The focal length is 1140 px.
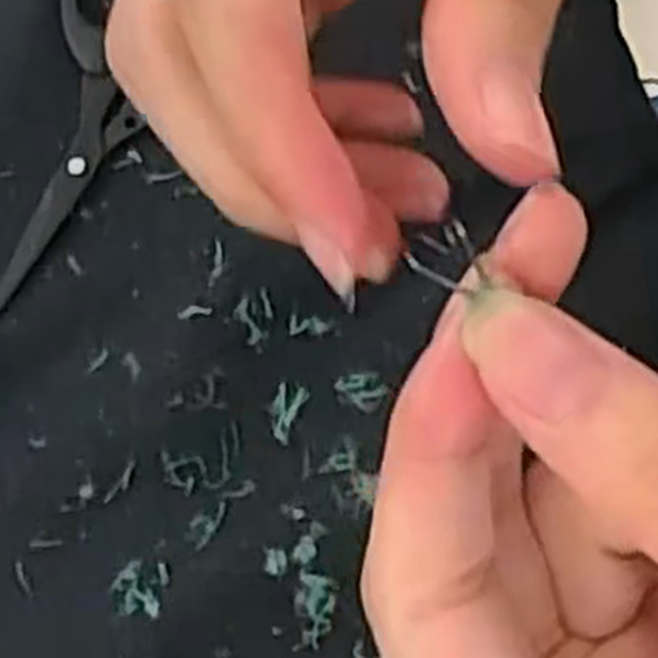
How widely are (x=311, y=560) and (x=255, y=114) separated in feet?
0.431

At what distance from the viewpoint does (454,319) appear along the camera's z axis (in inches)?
5.67

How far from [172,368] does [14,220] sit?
56 millimetres

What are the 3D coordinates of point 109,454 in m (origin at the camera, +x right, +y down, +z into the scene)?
(-0.050, 0.028, 0.266)

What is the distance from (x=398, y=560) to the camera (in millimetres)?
147

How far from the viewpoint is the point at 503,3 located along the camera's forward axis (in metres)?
0.149

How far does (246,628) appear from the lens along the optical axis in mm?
253

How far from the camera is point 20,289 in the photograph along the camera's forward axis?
0.274 meters

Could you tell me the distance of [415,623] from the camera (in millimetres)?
147

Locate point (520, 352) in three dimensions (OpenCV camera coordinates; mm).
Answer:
(23, 3, 142)

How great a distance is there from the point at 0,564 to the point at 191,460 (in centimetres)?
4.8

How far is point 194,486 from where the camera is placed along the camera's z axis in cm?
26.4

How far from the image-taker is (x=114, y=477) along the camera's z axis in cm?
26.5

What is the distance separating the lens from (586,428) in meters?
0.139

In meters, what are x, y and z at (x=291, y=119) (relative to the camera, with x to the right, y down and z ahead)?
(-0.005, -0.027, 0.145)
